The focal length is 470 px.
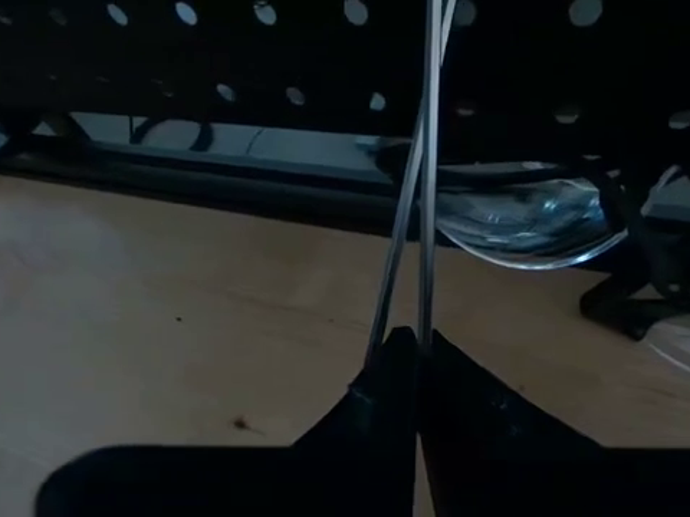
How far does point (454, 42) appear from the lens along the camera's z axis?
0.134 meters

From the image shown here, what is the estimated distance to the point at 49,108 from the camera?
248mm

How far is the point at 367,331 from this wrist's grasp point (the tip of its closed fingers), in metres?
0.072

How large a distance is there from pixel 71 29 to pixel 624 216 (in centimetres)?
21.3

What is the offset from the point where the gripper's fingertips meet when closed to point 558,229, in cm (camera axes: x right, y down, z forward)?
(4.9, -2.9, 3.5)

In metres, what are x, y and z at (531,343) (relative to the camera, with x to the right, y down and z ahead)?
(0.065, 0.030, 0.159)

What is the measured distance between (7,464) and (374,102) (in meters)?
0.197

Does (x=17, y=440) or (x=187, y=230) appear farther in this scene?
(x=187, y=230)

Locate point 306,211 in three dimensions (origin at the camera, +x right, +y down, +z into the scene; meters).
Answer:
(-0.016, -0.021, 0.209)

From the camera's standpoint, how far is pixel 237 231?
224 millimetres

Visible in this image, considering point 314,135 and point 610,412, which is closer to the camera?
point 610,412

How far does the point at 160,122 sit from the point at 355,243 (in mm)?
108

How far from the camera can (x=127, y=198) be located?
0.848 ft

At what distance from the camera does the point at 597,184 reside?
13.2cm

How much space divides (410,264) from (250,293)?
6.9 cm

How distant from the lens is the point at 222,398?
180 millimetres

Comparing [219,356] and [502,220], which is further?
[219,356]

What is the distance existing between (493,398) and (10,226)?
11.52 inches

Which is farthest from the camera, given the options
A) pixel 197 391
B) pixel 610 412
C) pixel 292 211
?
pixel 292 211

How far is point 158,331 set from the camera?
8.07 inches

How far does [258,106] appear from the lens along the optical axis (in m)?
0.189

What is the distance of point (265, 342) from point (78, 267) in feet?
0.380

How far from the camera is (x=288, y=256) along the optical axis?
208mm

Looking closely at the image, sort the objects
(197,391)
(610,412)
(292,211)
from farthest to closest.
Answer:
(292,211), (197,391), (610,412)

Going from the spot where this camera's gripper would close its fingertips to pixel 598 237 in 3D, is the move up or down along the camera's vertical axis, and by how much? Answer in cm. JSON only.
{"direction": "up", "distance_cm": 2.5}

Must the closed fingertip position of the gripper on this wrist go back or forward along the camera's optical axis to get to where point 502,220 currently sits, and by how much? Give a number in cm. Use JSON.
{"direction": "forward", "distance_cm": 4.7}

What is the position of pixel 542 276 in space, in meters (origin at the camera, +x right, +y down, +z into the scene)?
(0.074, 0.007, 0.171)
